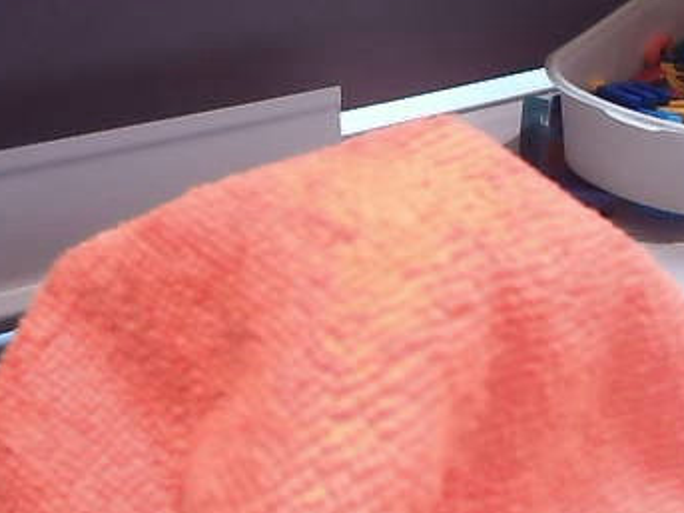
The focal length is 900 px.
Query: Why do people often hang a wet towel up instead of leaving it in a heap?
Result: Hanging it up lets air reach more of it, so it dries faster and is less likely to smell musty.
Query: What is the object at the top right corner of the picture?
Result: It is a white plastic tub with small colourful items in it.
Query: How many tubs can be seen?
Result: There is one tub in view.
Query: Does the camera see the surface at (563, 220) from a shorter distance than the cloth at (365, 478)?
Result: no
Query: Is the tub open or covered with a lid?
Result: The tub is open, with no lid on it.
